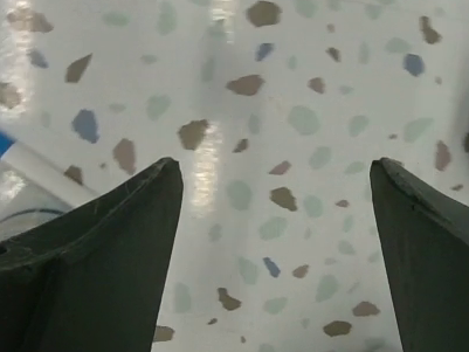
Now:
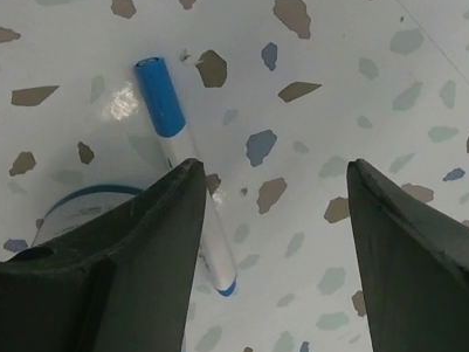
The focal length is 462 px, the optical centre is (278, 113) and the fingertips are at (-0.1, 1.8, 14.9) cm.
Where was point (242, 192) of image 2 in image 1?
[102, 167]
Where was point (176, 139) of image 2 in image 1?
[8, 156]
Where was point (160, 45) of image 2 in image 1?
out of view
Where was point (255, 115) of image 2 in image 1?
[62, 106]
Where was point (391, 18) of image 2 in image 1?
out of view
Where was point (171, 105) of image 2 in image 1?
out of view
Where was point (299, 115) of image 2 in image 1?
[95, 85]
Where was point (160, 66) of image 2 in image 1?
out of view
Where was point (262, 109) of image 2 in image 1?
[63, 98]
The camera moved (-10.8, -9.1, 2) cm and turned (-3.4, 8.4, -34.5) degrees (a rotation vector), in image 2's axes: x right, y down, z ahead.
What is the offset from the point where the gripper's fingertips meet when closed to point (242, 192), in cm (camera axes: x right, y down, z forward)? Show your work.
Match in image 1: (102, 167)
Lens distortion: small
Without the rotation = (102, 167) rotated by (3.4, -8.4, 34.5) degrees = (31, 6)
Disparity in x = 31 − 242 = -211 px
Pixels from centre = 31 − 278 = -247 px
Depth = (focal length × move right − pixels from centre × move ahead) ÷ disparity = (462 × (-10.8) − (-247) × 2) ÷ (-211) = (-4989.6 − (-494)) ÷ (-211) = -4495.6 ÷ (-211) = 21.3 cm
Right of the camera = (x − centre x) × depth ÷ focal length = (242 − 278) × 21.3 ÷ 462 = -1.7 cm
Down from the camera = (y − centre y) × depth ÷ focal length = (192 − 113) × 21.3 ÷ 462 = 3.6 cm
Offset = (right, down, depth) − fingertips = (-1.7, 3.6, 21.3) − (-0.1, 1.8, 14.9) = (-1.6, 1.8, 6.4) cm
Is that point where the fingertips would close? no
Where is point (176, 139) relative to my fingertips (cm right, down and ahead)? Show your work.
Match in image 1: (8, 156)
Lens distortion: small
Without the rotation = (8, 156) rotated by (3.4, -8.4, 34.5) degrees = (-55, -66)
Disparity in x = -55 − 176 = -231 px
Pixels from centre = -55 − 278 = -333 px
Depth = (focal length × move right − pixels from centre × move ahead) ÷ disparity = (462 × (-10.8) − (-333) × 2) ÷ (-231) = (-4989.6 − (-666)) ÷ (-231) = -4323.6 ÷ (-231) = 18.7 cm
Right of the camera = (x − centre x) × depth ÷ focal length = (176 − 278) × 18.7 ÷ 462 = -4.1 cm
Down from the camera = (y − centre y) × depth ÷ focal length = (139 − 113) × 18.7 ÷ 462 = 1.1 cm
Offset = (right, down, depth) − fingertips = (-4.1, 1.1, 18.7) − (-0.1, 1.8, 14.9) = (-4.0, -0.7, 3.8) cm
Is that point where the fingertips would close? no
